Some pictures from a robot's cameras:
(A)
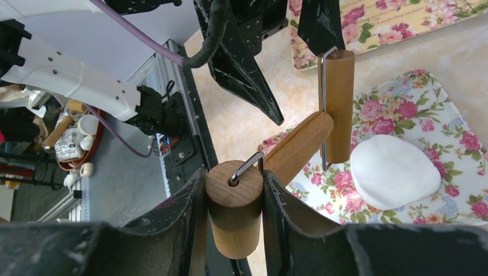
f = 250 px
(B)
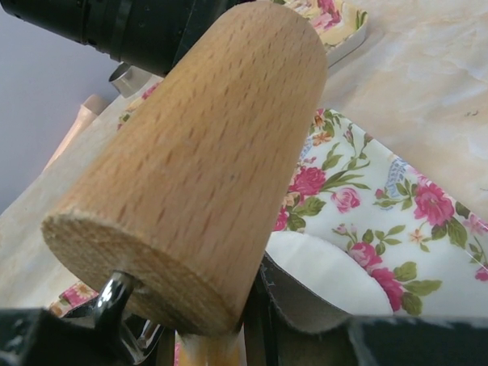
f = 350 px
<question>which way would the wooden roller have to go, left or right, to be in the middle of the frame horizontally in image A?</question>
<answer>left</answer>
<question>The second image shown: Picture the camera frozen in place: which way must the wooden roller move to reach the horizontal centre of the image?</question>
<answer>right</answer>
